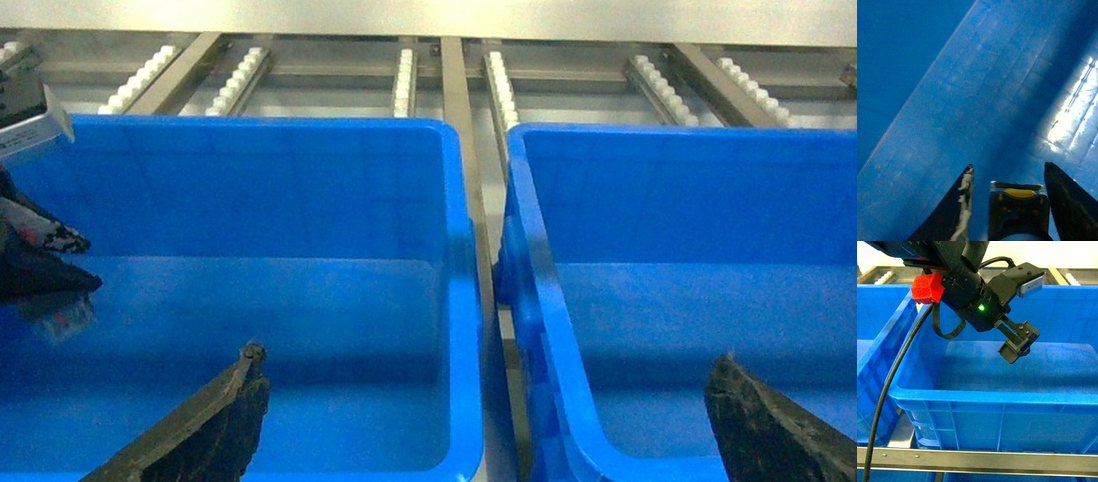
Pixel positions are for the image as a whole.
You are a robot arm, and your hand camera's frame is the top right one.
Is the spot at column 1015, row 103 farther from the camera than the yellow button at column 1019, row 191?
Yes
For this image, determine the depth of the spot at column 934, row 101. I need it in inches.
~9.8 inches
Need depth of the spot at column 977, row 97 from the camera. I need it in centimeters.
~24.6 centimeters
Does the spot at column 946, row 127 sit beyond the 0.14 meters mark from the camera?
Yes
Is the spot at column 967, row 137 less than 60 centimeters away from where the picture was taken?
Yes
